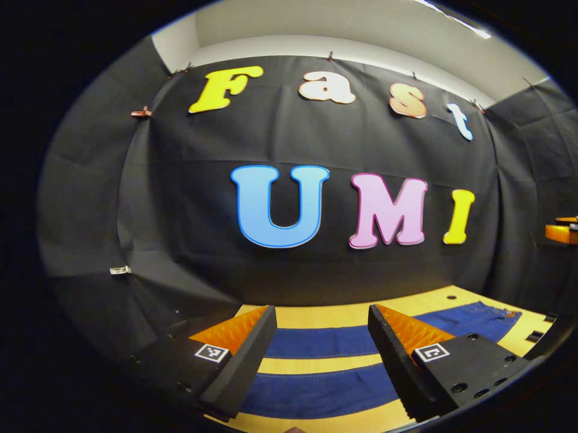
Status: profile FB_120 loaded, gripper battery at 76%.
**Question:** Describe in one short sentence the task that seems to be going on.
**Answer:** The gripper seems to be getting ready to handle or fold the blue jeans on the table.

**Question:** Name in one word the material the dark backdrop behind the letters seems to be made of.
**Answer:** Fabric

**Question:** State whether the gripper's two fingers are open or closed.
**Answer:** Open

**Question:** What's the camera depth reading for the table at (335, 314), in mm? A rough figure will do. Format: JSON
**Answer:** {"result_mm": 668}

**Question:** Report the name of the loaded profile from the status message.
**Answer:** FB_120

